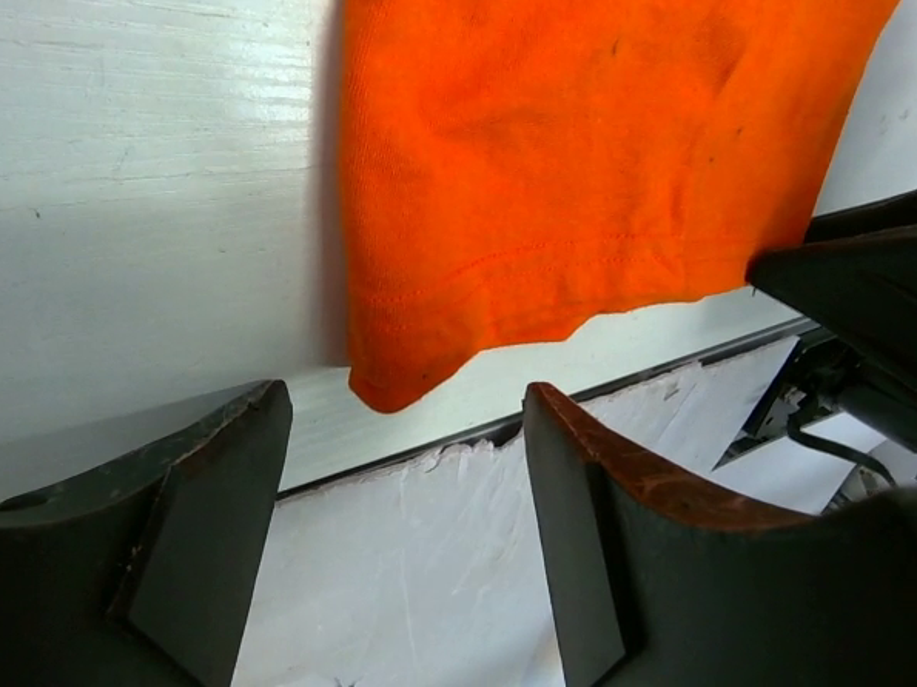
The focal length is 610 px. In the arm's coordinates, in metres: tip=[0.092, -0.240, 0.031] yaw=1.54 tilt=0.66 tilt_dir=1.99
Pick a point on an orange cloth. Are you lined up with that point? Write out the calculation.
Orange cloth: at (583, 128)
Going straight down, the gripper lands at: (383, 373)
Error right in the image ~ 0.065 m
Error up in the image ~ 0.050 m
Image right, in the arm's axes = (cos(yaw), sin(yaw)) = (cos(1.54), sin(1.54)) = (0.031, 1.000)
Image up, in the arm's axes = (-sin(yaw), cos(yaw)) = (-1.000, 0.031)
Move = error right * image right + error up * image up = 0.065 * (0.031, 1.000) + 0.050 * (-1.000, 0.031) = (-0.048, 0.067) m
New position = tip + move = (0.092, -0.240) + (-0.048, 0.067) = (0.044, -0.173) m
Distance to move = sqrt((-0.048)**2 + 0.067**2) = 0.082 m
Lined up (within 0.02 m)? 0.082 >= 0.02, so no
